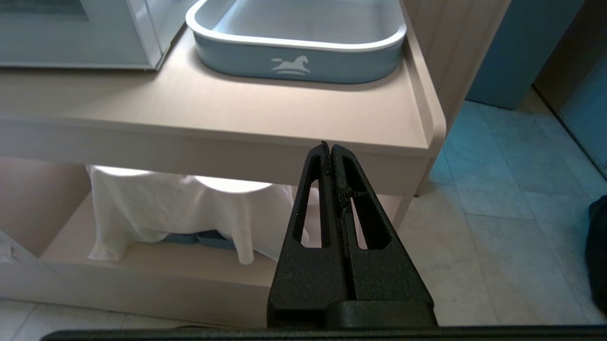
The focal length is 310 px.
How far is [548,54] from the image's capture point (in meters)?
1.721

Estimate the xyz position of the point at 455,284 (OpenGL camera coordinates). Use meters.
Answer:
(0.576, -0.435, -1.183)

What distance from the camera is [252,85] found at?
1.474 feet

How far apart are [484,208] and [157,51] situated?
57.64 inches

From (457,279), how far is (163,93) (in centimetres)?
122.4

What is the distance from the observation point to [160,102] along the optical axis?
16.30 inches

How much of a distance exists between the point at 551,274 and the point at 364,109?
1.326 m

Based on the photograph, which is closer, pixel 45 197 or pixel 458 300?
pixel 45 197

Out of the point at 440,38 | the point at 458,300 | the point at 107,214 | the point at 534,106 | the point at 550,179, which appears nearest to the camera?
the point at 107,214

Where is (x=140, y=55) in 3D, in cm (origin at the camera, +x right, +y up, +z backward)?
(-23.4, 16.5, -43.3)

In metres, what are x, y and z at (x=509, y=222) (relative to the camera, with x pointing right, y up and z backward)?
(0.915, -0.230, -1.375)

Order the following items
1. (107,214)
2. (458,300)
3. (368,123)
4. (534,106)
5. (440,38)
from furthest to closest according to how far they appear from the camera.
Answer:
(534,106)
(458,300)
(440,38)
(107,214)
(368,123)

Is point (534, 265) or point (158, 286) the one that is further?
point (534, 265)

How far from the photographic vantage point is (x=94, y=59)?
43.6 centimetres

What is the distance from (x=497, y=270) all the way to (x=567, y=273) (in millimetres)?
297

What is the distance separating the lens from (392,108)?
423mm

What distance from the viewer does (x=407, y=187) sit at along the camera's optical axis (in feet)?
1.443

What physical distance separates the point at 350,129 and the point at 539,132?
1.903m

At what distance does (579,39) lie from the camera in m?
1.764

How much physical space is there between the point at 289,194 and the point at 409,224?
0.843m

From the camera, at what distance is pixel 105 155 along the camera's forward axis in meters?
0.441

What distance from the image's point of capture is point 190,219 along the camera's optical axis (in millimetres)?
712

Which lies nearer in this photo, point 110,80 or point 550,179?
point 110,80
